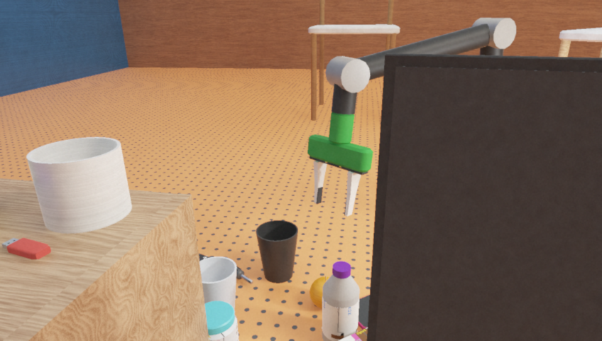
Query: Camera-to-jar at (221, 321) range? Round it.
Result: About 0.61 m
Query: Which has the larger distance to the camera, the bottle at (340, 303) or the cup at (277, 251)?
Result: The cup
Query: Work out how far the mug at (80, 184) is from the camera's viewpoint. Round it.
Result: About 0.41 m
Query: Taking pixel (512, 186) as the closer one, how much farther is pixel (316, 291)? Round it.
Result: About 0.43 m
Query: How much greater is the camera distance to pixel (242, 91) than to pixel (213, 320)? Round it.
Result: About 2.30 m
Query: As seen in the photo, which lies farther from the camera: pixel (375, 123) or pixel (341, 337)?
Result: Pixel (375, 123)
